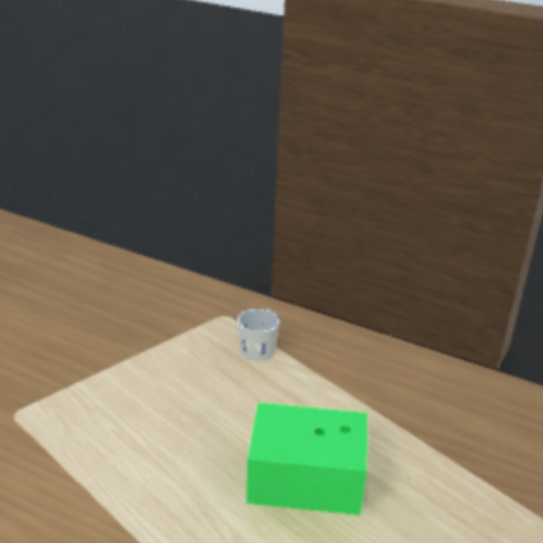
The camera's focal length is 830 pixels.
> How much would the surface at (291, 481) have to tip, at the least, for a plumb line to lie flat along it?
0°
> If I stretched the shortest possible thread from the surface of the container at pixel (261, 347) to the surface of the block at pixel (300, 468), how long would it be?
0.102 m
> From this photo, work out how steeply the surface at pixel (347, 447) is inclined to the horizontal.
0°
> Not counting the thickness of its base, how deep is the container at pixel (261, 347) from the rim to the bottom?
0.024 m
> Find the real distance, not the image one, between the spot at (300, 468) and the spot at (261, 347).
0.170 m
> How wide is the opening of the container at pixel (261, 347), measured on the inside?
0.033 m
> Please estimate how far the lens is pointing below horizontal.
30°
